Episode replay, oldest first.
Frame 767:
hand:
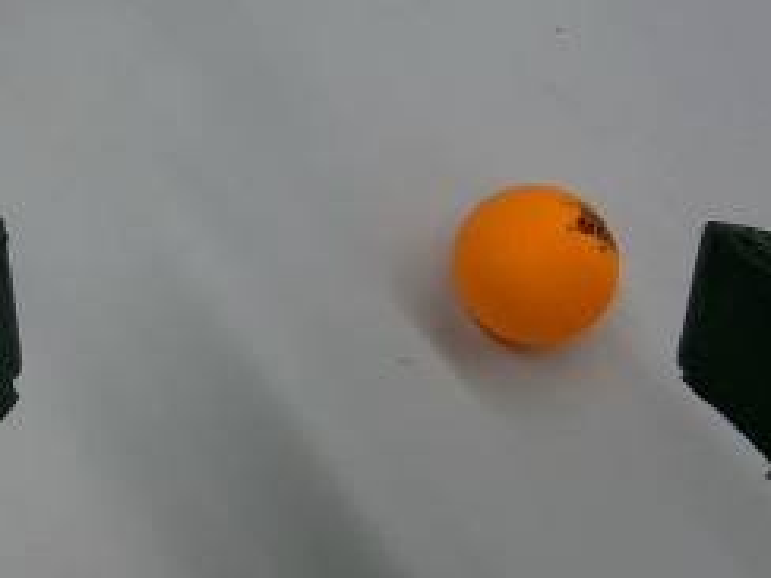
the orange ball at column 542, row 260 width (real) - 0.039 metres
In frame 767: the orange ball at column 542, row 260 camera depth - 0.155 metres
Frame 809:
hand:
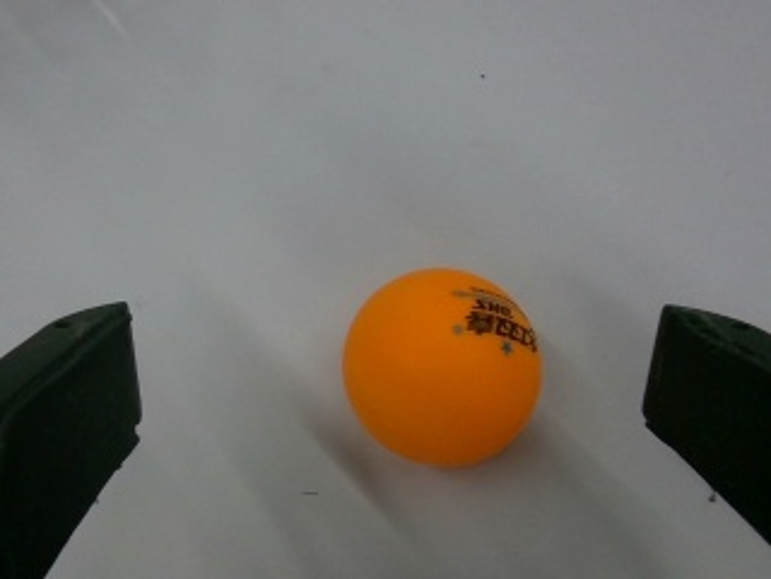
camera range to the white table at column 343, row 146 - 0.156 metres
